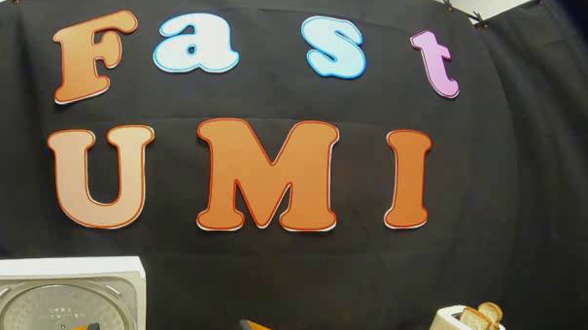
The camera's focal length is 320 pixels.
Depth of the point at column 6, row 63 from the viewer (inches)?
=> 25.3 inches.
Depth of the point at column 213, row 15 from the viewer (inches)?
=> 31.5 inches.
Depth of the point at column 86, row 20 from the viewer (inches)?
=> 28.6 inches.
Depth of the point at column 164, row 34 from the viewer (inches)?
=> 30.2 inches.
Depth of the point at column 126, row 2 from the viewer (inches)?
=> 29.9 inches.
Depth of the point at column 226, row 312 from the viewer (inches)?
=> 28.9 inches.
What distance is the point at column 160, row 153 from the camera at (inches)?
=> The depth is 28.6 inches.
